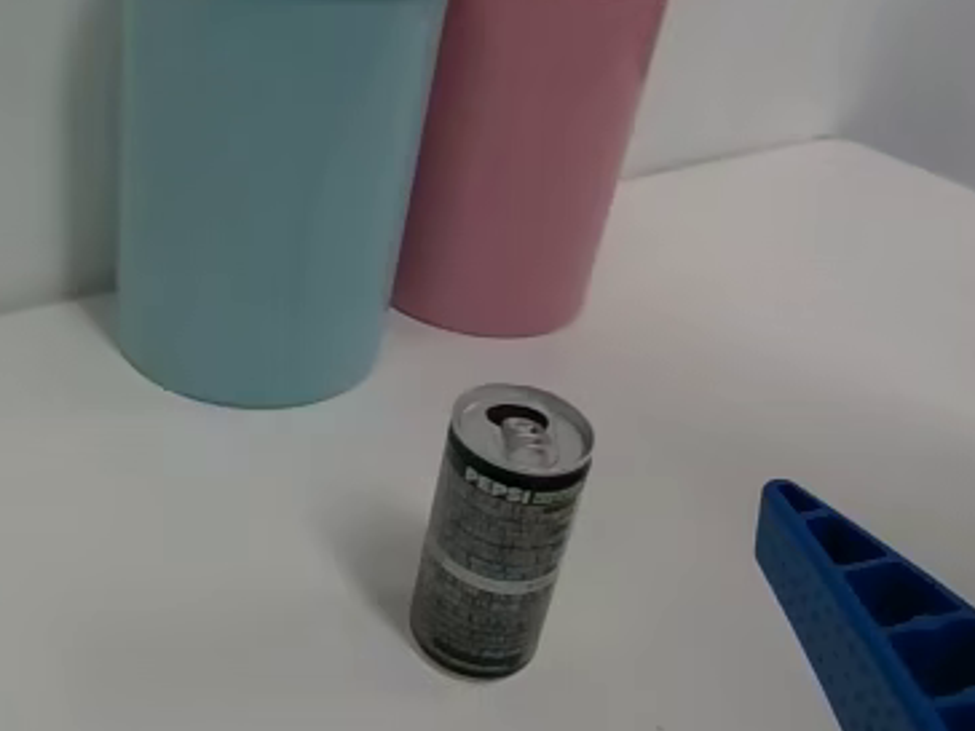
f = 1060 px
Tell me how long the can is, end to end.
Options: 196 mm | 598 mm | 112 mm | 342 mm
112 mm
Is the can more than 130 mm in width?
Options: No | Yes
No
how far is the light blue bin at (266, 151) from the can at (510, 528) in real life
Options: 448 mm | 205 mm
205 mm
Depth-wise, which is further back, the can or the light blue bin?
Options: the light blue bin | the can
the light blue bin
